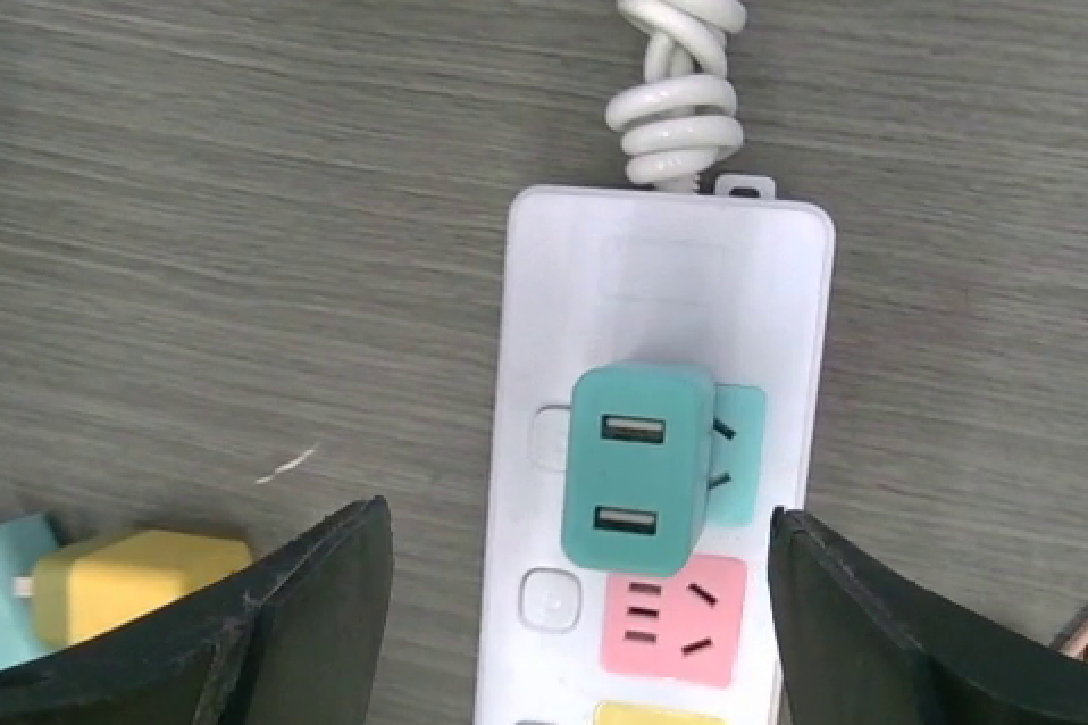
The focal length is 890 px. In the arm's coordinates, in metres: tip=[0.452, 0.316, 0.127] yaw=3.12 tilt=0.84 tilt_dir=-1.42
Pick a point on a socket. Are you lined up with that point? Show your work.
Socket: at (671, 628)
Going straight down, the gripper lands at: (600, 508)
Error right in the image ≈ 0.009 m
Error up in the image ≈ -0.037 m
Image right, in the arm's axes = (cos(yaw), sin(yaw)) = (cos(3.12), sin(3.12)) = (-1.000, 0.022)
Image up, in the arm's axes = (-sin(yaw), cos(yaw)) = (-0.022, -1.000)
Move = error right × image right + error up × image up = 0.009 × (-1.000, 0.022) + (-0.037) × (-0.022, -1.000) = (-0.008, 0.037) m
New position = tip + move = (0.452, 0.316) + (-0.008, 0.037) = (0.444, 0.353) m
Distance to move = √((-0.008)² + 0.037²) = 0.038 m
Lined up (within 0.02 m)? 0.038 ≥ 0.02, so no
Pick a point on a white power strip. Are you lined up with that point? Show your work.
White power strip: at (625, 712)
Going straight down, the gripper lands at: (600, 508)
Error right in the image ≈ -0.002 m
Error up in the image ≈ -0.060 m
Image right, in the arm's axes = (cos(yaw), sin(yaw)) = (cos(3.12), sin(3.12)) = (-1.000, 0.022)
Image up, in the arm's axes = (-sin(yaw), cos(yaw)) = (-0.022, -1.000)
Move = error right × image right + error up × image up = -0.002 × (-1.000, 0.022) + (-0.060) × (-0.022, -1.000) = (0.003, 0.060) m
New position = tip + move = (0.452, 0.316) + (0.003, 0.060) = (0.455, 0.376) m
Distance to move = √(0.003² + 0.060²) = 0.060 m
Lined up (within 0.02 m)? 0.060 ≥ 0.02, so no
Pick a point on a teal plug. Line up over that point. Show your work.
Teal plug: at (641, 421)
Going straight down, the gripper lands at: (600, 508)
Error right in the image ≈ 0.008 m
Error up in the image ≈ 0.016 m
Image right, in the arm's axes = (cos(yaw), sin(yaw)) = (cos(3.12), sin(3.12)) = (-1.000, 0.022)
Image up, in the arm's axes = (-sin(yaw), cos(yaw)) = (-0.022, -1.000)
Move = error right × image right + error up × image up = 0.008 × (-1.000, 0.022) + 0.016 × (-0.022, -1.000) = (-0.008, -0.016) m
New position = tip + move = (0.452, 0.316) + (-0.008, -0.016) = (0.444, 0.300) m
Distance to move = √((-0.008)² + (-0.016)²) = 0.018 m
Lined up before the move (within 0.02 m)? 0.018 < 0.02, so yes
